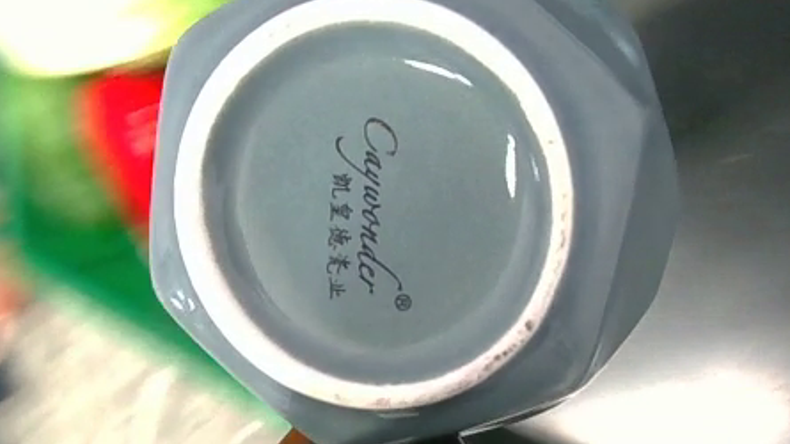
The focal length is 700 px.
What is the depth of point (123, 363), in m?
0.466
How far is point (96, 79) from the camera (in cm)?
29.9
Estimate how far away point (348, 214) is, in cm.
7.9
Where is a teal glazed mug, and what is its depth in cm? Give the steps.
Location: (412, 224)
Opposite edges: (151, 262), (661, 113)
Span in the image = √((661 − 151)² + (262 − 113)²) = 531 px
Actual span ≈ 6.4 cm
Depth = focal length × actual span ÷ span in the image = 700 × 6.4 ÷ 531 = 8.4 cm
